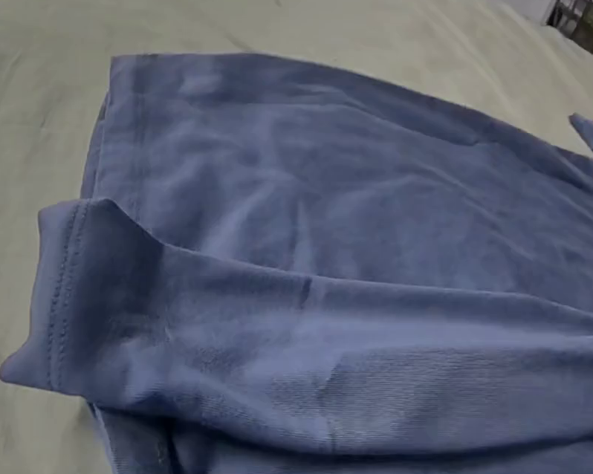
The depth gap between the surface at (227, 137) and the farther surface at (447, 186) is 32 mm.
Looking through the camera, the surface at (331, 465) is about 121 mm away.
By my estimate, the surface at (371, 267) is 176 mm from the camera.
distance from the surface at (331, 465) to the surface at (371, 267) is roughly 81 mm
The photo places the surface at (484, 367) at a depth of 143 mm.
The z-distance from the camera to the surface at (82, 83) is 221 mm.
Looking through the camera, the surface at (368, 170) is about 215 mm away.
